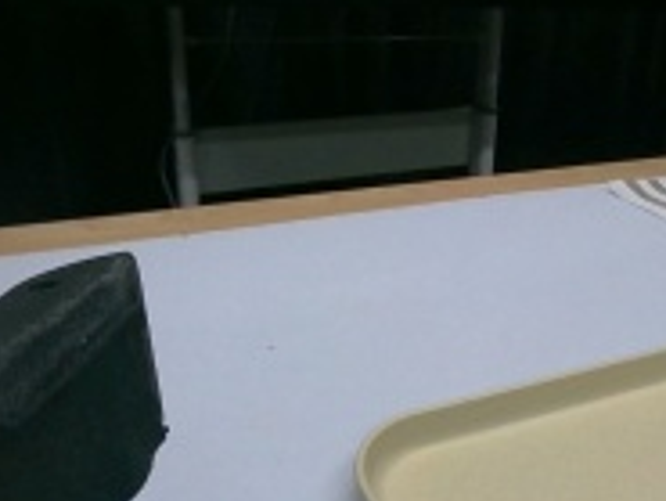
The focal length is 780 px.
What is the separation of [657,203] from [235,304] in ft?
1.062

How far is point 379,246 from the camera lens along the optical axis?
0.470m

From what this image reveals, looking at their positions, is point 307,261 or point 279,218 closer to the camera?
point 307,261

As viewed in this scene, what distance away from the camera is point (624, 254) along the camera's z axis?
0.457m

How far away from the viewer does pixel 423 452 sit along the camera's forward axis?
0.280 m

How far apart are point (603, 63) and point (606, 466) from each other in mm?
1926

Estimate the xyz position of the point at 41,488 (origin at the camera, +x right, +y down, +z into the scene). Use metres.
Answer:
(-0.026, 0.021, 0.073)

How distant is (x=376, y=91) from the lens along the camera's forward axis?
1.923m

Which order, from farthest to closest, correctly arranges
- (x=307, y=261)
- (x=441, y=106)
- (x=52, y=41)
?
(x=441, y=106) > (x=52, y=41) > (x=307, y=261)

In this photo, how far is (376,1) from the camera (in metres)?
1.280

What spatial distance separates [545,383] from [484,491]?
6.0 cm

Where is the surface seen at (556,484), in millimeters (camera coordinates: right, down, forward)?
(78, 82, 259)

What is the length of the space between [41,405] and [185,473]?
0.216 meters

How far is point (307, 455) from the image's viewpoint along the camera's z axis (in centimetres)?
28.7

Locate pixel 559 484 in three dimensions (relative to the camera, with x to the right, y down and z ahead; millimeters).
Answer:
(79, 82, 259)

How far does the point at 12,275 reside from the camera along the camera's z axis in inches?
17.25

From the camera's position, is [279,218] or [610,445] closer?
[610,445]

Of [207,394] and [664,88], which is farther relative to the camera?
[664,88]

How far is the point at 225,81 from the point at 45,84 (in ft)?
1.197

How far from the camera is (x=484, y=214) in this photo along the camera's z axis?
0.524 m

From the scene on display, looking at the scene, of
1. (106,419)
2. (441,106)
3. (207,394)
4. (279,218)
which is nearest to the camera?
(106,419)

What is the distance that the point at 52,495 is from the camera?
0.075m

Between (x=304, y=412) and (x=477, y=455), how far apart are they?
0.072 meters
